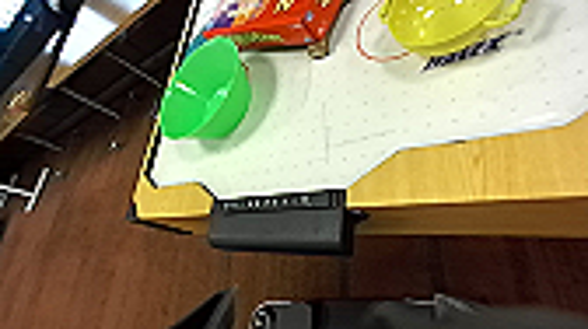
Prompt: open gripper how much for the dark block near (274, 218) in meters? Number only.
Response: 0.07

